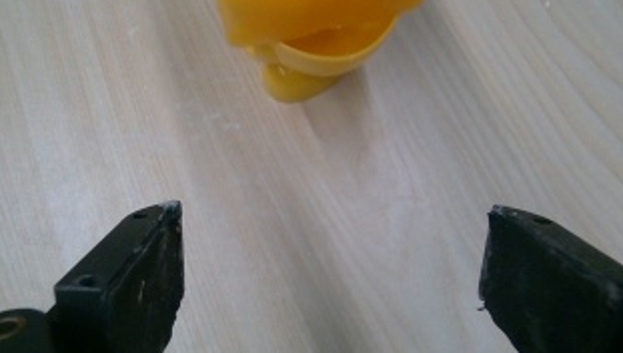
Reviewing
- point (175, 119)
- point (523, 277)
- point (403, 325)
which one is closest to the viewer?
point (523, 277)

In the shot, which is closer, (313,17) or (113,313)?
(113,313)

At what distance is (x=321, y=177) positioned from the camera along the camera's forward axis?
19.7 centimetres

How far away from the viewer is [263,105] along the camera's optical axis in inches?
8.22

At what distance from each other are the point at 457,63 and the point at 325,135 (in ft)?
0.253

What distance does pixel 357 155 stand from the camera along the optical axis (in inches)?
7.94

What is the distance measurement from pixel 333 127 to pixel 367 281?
7.2 centimetres

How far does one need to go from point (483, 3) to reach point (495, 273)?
0.185 meters

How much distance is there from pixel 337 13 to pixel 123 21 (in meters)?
0.136

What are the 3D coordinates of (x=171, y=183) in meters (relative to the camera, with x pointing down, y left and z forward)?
(0.003, 0.064, 0.194)

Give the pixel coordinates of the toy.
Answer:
[317, 7]

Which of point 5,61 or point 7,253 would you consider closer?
point 7,253

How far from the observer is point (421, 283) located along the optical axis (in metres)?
0.182

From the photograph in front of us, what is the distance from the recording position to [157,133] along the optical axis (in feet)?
0.663

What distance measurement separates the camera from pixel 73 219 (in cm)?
18.7

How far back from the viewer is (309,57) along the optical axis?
149mm

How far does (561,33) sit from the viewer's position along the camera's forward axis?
9.02 inches

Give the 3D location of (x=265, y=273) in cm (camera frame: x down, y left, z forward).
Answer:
(4.1, 2.0, 18.1)
